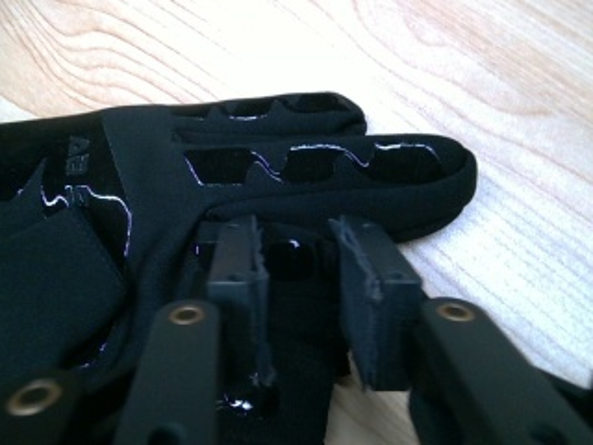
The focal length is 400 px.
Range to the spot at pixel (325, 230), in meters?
Its depth is about 0.098 m.
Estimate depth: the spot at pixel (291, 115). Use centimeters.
It's roughly 10.3 cm from the lens.
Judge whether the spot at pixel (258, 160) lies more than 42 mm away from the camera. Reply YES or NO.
YES
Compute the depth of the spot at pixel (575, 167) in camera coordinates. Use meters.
0.118 m, roughly.
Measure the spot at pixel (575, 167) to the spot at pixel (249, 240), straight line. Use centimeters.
Estimated: 9.5 cm.
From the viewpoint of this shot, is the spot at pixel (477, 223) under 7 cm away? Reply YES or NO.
NO
